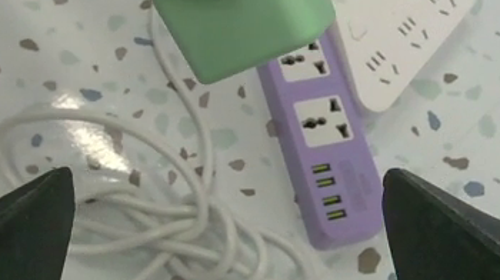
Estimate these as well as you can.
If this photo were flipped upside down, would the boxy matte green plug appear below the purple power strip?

Yes.

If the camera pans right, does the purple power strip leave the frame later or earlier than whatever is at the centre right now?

Later.

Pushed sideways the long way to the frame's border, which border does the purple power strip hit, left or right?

Left.

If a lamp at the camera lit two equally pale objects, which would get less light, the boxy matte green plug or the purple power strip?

The purple power strip.

